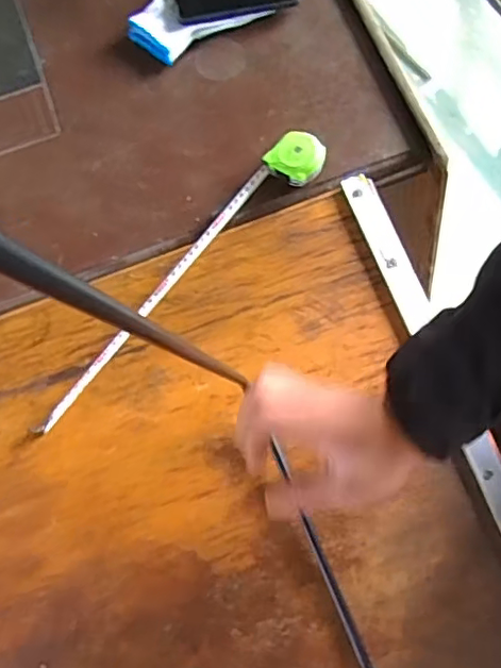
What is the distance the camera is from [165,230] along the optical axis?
70.8cm

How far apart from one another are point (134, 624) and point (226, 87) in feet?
1.99

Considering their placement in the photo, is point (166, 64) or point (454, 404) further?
point (166, 64)

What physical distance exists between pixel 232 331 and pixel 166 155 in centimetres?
23.4

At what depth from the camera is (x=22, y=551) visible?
643 mm

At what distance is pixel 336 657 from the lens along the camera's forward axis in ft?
1.94

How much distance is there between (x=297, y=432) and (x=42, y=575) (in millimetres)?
336

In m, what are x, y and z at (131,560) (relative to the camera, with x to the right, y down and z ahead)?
(-0.117, 0.226, 0.633)

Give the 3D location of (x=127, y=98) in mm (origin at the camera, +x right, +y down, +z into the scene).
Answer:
(-152, -296, 762)

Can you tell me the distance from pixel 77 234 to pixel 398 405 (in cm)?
43.7

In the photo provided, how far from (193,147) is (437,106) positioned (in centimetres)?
110.8

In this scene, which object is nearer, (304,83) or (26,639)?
(26,639)

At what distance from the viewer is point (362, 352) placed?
65.5 centimetres

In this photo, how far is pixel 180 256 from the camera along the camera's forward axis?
2.306 ft

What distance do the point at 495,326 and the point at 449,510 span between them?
268 mm

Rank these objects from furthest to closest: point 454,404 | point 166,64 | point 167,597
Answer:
point 166,64, point 167,597, point 454,404

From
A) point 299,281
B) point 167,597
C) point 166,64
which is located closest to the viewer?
point 167,597

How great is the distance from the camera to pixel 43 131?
0.77 m

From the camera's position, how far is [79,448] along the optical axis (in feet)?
2.19

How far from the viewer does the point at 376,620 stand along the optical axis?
59.0 cm

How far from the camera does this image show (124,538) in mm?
638

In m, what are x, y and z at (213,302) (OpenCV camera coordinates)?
(-0.039, -0.037, 0.687)
